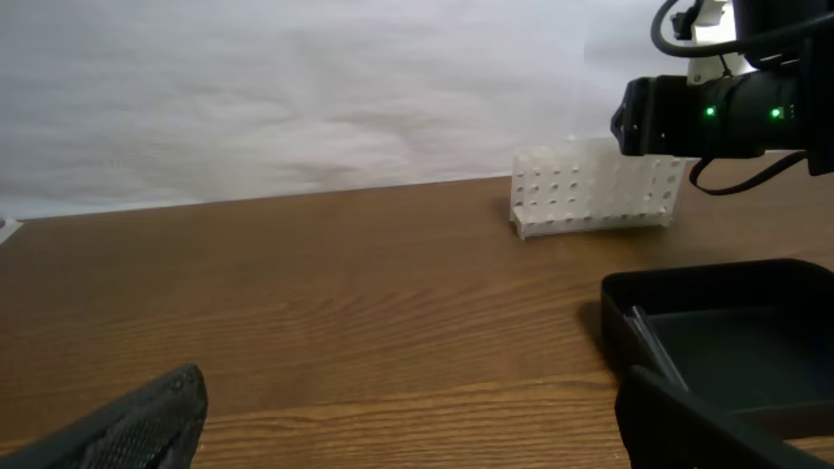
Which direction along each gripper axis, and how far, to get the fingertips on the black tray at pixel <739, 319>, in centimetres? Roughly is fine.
right: 26, down: 14, forward: 23
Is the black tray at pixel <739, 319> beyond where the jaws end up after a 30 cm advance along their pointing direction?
no
